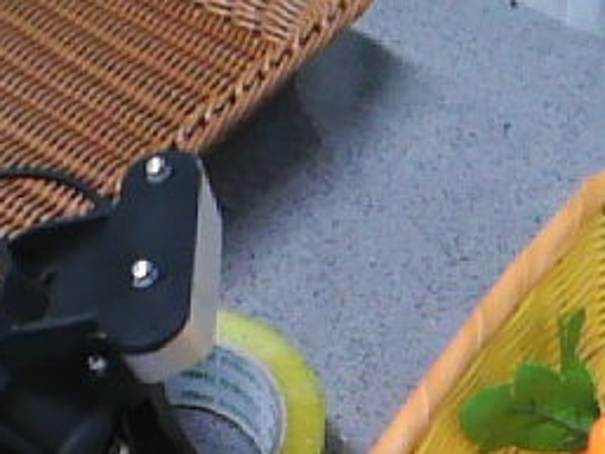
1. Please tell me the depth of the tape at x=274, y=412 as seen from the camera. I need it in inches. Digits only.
17.3
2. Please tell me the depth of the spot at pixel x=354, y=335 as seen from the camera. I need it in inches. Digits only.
20.6
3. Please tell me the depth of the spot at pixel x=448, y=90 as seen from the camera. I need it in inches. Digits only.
25.7
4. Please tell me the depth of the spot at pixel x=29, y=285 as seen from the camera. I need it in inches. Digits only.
12.4
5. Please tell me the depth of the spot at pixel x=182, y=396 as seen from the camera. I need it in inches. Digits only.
19.0
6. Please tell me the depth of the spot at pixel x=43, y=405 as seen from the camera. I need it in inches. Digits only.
12.2
